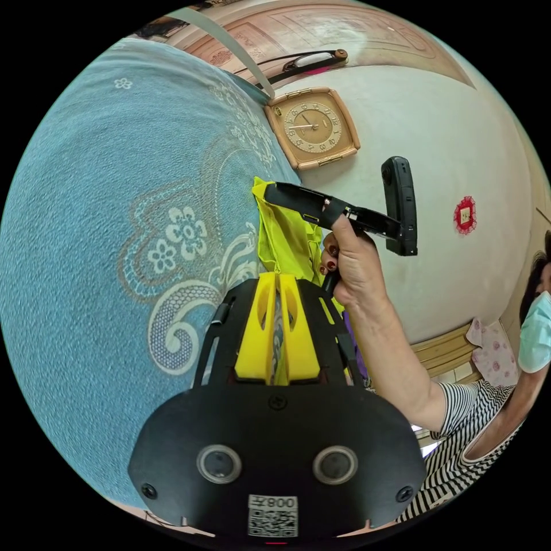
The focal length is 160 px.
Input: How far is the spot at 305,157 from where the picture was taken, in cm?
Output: ~57.8cm
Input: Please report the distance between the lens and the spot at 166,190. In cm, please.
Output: ~8.3cm
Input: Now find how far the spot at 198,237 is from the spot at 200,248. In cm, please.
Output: ~0.8cm
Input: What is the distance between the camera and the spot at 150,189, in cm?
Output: ~7.2cm
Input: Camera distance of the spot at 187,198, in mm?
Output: ~101mm
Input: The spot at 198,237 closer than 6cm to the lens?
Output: no
